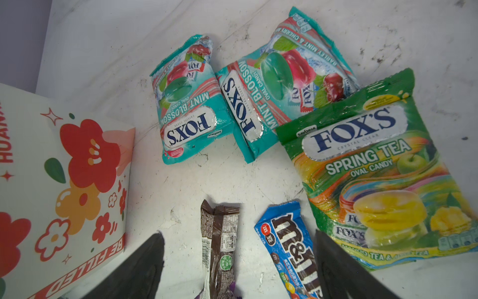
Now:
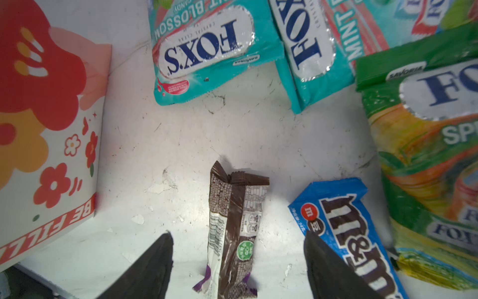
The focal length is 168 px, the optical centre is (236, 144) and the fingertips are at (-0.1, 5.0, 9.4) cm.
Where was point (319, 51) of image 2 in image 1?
[254, 125]
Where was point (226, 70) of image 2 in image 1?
[204, 140]
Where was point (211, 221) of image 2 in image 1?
[203, 243]
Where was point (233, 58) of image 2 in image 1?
[207, 133]
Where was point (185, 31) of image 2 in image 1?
[178, 120]
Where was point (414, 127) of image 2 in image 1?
[312, 166]
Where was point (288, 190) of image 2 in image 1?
[254, 215]
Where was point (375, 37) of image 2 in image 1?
[281, 116]
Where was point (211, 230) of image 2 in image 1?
[203, 250]
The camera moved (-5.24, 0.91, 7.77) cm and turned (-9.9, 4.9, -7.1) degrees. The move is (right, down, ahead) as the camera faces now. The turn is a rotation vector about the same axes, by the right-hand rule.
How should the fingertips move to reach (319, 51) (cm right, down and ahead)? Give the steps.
In image 1: (254, 125)
Lens distortion: small
Corrected for the turn = (254, 125) rotated by (9.9, -4.9, 7.1) degrees = (244, 97)
Disparity in x = 244 − 319 = -75 px
Pixels from centre = 244 − 236 = 8 px
Depth = (focal length × move right − pixels from centre × move ahead) / disparity = (168 × (-5.24) − 8 × 7.77) / (-75) = (-880.32 − 62.16) / (-75) = -942.48 / (-75) = 12.6 cm
Right of the camera ≈ 6.3 cm
Down from the camera ≈ -6.6 cm
Offset = (right, down, depth) − fingertips = (6.3, -6.6, 12.6) − (-0.1, 5.0, 9.4) = (6.4, -11.6, 3.2) cm
Would the fingertips close on that exact spot? no
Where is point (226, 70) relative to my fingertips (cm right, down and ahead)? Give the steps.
In image 1: (204, 140)
Lens distortion: small
Corrected for the turn = (204, 140) rotated by (9.9, -4.9, 7.1) degrees = (191, 105)
Disparity in x = 191 − 226 = -35 px
Pixels from centre = 191 − 236 = -45 px
Depth = (focal length × move right − pixels from centre × move ahead) / disparity = (168 × (-5.24) − (-45) × 7.77) / (-35) = (-880.32 − (-349.65)) / (-35) = -530.67 / (-35) = 15.2 cm
Right of the camera ≈ -0.8 cm
Down from the camera ≈ -6.2 cm
Offset = (right, down, depth) − fingertips = (-0.8, -6.2, 15.2) − (-0.1, 5.0, 9.4) = (-0.7, -11.2, 5.8) cm
Would the fingertips close on that exact spot? no
